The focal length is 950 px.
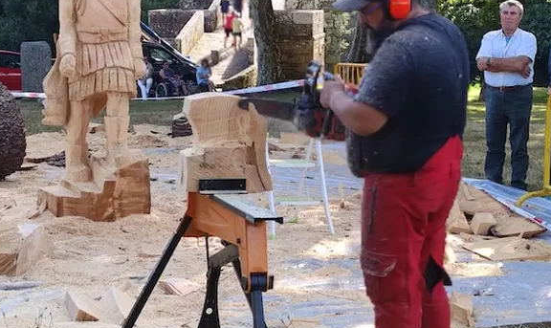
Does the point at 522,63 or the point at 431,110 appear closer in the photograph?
the point at 431,110

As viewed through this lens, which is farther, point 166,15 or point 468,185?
point 166,15

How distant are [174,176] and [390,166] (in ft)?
21.0

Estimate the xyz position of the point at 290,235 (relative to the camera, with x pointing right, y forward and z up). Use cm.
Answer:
(11, 717, -54)

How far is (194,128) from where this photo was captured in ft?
13.7

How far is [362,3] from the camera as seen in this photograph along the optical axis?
3536mm

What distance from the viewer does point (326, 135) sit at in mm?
3609

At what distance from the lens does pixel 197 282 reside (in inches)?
228

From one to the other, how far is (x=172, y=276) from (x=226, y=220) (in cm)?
234

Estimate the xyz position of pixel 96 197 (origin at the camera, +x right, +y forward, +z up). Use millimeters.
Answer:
(-1404, 7397, -262)

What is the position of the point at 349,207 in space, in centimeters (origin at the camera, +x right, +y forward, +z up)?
(65, 826, -38)

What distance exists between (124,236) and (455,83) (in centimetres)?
406

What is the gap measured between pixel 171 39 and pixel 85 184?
18077 mm

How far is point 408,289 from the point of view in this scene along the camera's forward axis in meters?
3.65

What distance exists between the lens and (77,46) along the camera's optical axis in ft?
24.5

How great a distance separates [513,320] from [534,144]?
339 inches

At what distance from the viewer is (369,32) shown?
146 inches

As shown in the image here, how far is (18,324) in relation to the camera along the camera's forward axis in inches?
192

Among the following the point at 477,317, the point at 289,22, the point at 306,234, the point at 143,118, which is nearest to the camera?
the point at 477,317

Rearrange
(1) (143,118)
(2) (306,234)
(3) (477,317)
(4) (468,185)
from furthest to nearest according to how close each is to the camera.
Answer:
(1) (143,118)
(4) (468,185)
(2) (306,234)
(3) (477,317)

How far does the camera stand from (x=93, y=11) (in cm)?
736

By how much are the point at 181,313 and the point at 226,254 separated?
1612 millimetres

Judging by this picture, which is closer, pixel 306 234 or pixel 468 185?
pixel 306 234
